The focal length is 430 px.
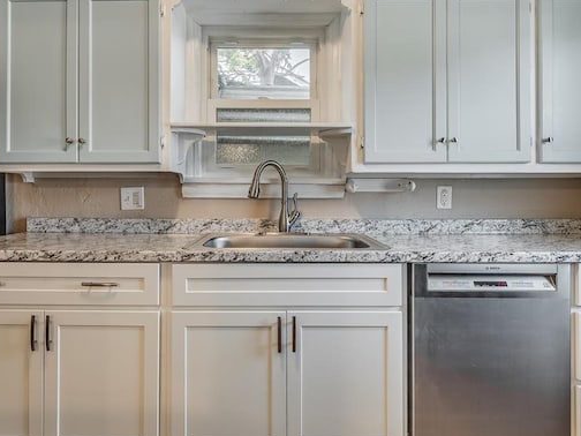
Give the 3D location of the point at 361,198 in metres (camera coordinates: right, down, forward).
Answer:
(0.36, -0.10, 2.21)

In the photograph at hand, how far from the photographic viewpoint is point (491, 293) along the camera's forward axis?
5.22 ft

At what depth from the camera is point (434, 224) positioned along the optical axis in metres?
2.19

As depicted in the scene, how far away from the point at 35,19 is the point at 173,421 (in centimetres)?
177

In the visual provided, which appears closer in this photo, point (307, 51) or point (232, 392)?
point (232, 392)

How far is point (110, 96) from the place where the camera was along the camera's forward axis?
1839 mm

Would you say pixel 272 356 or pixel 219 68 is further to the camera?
pixel 219 68

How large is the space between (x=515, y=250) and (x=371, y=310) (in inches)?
23.0

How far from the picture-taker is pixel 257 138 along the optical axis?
87.5 inches

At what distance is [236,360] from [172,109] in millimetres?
1093

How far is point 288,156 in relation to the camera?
7.33 feet

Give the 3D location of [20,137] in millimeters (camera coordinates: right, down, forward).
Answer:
(-1182, -351, 1849)

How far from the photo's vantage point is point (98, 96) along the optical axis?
1.84m

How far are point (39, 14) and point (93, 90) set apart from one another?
0.41m

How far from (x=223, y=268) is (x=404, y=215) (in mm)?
1061

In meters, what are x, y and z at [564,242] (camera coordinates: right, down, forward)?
(1.20, 0.11, 1.90)

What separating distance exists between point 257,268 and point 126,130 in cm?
86

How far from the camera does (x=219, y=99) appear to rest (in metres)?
2.20

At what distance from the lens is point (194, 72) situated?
84.4 inches

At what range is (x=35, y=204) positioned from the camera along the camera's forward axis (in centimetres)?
219
